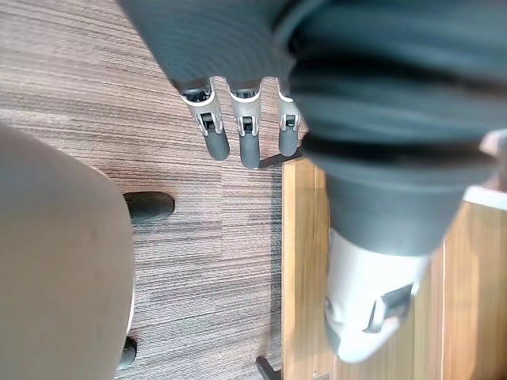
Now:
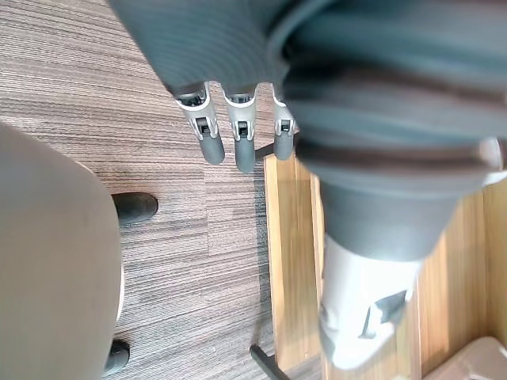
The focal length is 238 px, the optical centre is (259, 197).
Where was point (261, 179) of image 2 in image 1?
[279, 185]
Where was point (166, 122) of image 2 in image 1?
[188, 124]
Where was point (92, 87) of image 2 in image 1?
[118, 87]
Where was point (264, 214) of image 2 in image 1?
[279, 221]
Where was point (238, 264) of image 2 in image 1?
[250, 270]
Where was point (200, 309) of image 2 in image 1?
[208, 313]
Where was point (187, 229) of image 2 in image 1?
[201, 231]
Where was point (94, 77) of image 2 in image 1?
[121, 78]
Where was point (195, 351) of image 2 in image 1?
[200, 356]
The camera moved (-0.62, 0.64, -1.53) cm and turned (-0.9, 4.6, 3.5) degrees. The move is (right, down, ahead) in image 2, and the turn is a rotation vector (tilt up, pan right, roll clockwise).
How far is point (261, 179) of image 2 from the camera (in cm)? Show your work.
In image 1: (279, 185)
Lens distortion: small
Corrected for the turn = (279, 185) rotated by (0.9, -4.6, -3.5) degrees = (259, 181)
Parallax in x = 259 - 261 = -2 px, too small to triangulate
Estimated depth ≈ 68.4 cm
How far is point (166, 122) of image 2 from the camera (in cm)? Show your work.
In image 1: (188, 124)
Lens distortion: small
Corrected for the turn = (188, 124) rotated by (0.9, -4.6, -3.5) degrees = (162, 123)
Parallax in x = 162 - 166 = -4 px, too small to triangulate
Estimated depth ≈ 54.9 cm
